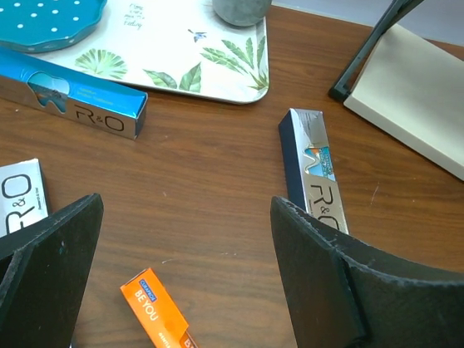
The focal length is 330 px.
Side of the orange Curaprox toothpaste box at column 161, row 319 with respect to the end effector: left or right?
Left.
Say whether the arm needs to shift left or right to align with the blue carton at column 34, row 82.
Left.
